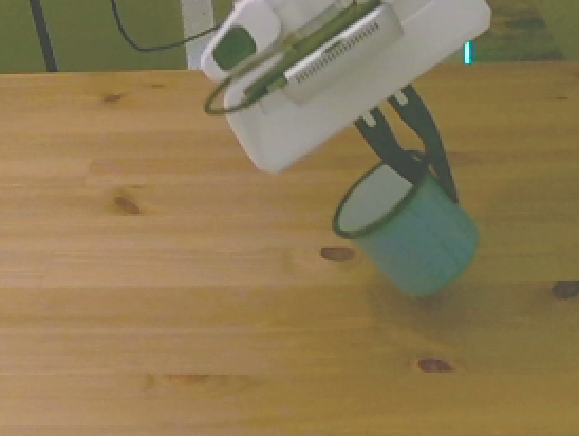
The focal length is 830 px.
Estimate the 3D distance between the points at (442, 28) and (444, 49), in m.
0.015
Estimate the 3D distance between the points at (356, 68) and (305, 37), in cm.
4.4
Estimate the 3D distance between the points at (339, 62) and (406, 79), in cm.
4.9
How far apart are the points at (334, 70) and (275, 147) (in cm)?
6.9
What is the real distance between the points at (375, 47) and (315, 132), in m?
0.073
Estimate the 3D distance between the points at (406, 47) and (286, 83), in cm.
8.8
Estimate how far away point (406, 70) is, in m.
0.578
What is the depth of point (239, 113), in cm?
58.0
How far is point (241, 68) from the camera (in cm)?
56.2
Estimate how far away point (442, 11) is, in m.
0.566
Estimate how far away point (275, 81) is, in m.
0.578
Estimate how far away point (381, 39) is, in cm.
57.2
